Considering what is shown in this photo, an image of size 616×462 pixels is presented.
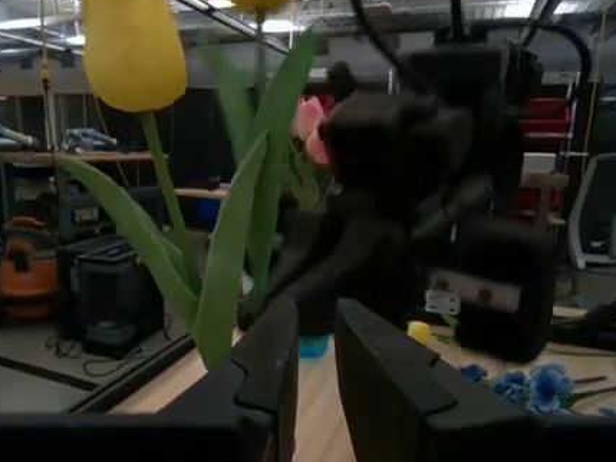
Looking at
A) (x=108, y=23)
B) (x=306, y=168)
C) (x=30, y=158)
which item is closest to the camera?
(x=108, y=23)

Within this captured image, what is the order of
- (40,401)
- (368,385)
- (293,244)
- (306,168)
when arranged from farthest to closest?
(40,401), (306,168), (293,244), (368,385)

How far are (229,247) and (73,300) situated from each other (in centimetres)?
251.4

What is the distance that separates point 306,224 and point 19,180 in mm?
3766

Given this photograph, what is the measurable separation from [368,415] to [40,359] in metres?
2.59

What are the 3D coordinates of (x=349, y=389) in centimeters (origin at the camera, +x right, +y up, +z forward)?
(0.8, -3.1, 9.1)

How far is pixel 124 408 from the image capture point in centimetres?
48.2

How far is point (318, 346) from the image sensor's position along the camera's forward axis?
2.065 ft

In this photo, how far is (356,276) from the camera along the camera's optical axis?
0.23 meters

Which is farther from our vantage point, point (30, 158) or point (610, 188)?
point (30, 158)

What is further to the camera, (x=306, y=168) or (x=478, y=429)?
(x=306, y=168)

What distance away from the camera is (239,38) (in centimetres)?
463.5

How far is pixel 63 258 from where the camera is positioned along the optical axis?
7.723ft

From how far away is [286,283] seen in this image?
222mm

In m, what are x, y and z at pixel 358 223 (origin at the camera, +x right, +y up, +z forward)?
(0.025, 0.004, 0.240)

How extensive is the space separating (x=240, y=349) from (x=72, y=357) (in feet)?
8.36

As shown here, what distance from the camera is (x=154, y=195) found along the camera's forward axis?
3.65 meters

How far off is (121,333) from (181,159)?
2195 mm

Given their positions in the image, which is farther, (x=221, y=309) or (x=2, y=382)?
(x=2, y=382)

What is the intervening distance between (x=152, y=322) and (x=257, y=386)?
2.60 metres

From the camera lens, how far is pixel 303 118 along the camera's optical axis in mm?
500

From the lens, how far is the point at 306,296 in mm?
218

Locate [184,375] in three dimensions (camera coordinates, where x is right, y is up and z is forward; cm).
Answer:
(-15.2, -17.7, 55.7)
